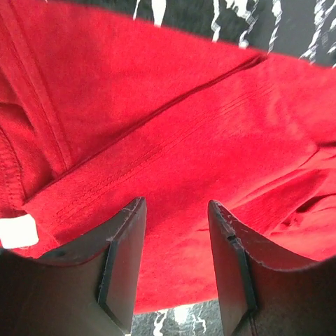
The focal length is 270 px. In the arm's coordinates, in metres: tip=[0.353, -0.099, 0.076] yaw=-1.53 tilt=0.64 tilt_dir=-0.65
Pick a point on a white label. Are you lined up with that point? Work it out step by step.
White label: pixel (15, 231)
Spot straight below the gripper: (149, 176)
Offset right in the picture ≈ -0.086 m
Offset up in the picture ≈ -0.027 m
Picture right, in the arm's axes = (cos(yaw), sin(yaw)) = (cos(-1.53), sin(-1.53)) = (0.041, -0.999)
Picture up, in the arm's axes = (-sin(yaw), cos(yaw)) = (0.999, 0.041)
Move = offset right × picture right + offset up × picture up = -0.086 × (0.041, -0.999) + (-0.027) × (0.999, 0.041) = (-0.030, 0.085) m
Goal = tip + move = (0.353, -0.099) + (-0.030, 0.085) = (0.323, -0.014) m
Distance to move = √((-0.030)² + 0.085²) = 0.090 m
Lined up (within 0.02 m)? 0.090 ≥ 0.02, so no
